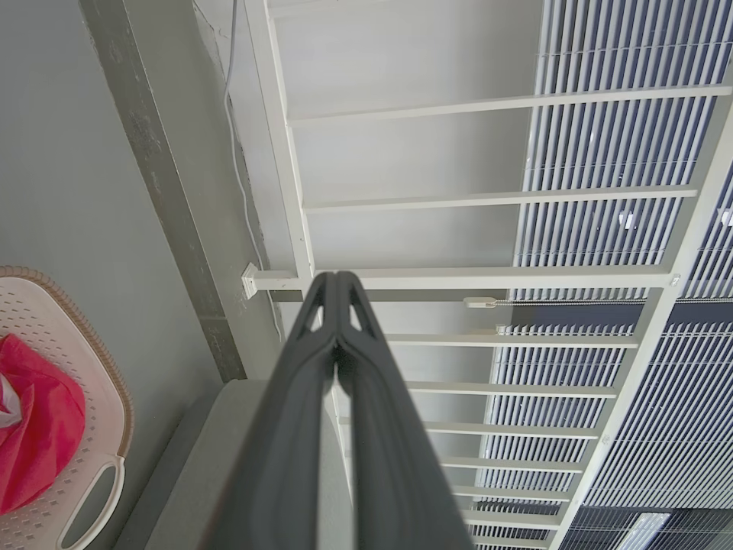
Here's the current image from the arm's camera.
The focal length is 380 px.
<question>Is the distance from the camera to the surface at 495,33 greater than the distance to the surface at 111,258? Write 1 for yes and 0 for no.</question>
<answer>1</answer>
<question>What's nearer the camera in this picture, the surface at 41,515 or the surface at 204,421?</question>
<answer>surface at 41,515</answer>
<question>Checking: how far is the basket from my camera right now in metres? Leave out the unit.</question>
<answer>0.365</answer>
